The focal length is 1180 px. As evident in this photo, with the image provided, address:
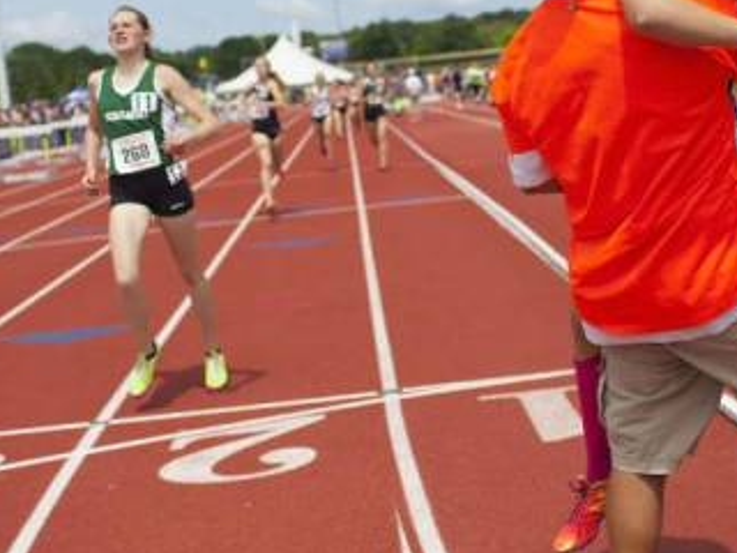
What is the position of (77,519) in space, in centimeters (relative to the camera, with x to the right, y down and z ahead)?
(-116, 98, 500)

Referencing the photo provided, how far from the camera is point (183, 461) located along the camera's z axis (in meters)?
5.58

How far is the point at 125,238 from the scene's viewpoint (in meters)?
6.50

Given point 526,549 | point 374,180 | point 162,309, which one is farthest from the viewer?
point 374,180

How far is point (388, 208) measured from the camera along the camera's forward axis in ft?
49.7

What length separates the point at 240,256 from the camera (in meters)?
12.1

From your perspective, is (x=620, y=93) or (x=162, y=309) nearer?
(x=620, y=93)

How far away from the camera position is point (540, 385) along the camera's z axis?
19.9ft

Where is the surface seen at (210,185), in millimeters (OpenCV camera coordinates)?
(-2887, -1696, 22213)

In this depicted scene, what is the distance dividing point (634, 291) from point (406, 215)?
1156cm

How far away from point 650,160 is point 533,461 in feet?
8.57

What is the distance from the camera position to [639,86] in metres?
2.48

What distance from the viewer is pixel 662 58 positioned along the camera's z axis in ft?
8.06

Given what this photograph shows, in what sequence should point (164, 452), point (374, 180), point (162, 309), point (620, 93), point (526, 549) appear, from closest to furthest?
point (620, 93) < point (526, 549) < point (164, 452) < point (162, 309) < point (374, 180)

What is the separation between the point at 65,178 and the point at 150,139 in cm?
2289

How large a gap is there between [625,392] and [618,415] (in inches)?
2.3

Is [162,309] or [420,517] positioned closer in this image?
[420,517]

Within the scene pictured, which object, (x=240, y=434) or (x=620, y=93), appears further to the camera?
(x=240, y=434)

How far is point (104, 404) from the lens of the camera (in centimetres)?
685

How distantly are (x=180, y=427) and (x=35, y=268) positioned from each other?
735 cm

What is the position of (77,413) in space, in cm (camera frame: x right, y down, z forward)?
(-157, 74, 673)

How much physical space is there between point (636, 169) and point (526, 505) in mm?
2217

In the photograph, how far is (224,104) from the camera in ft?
259
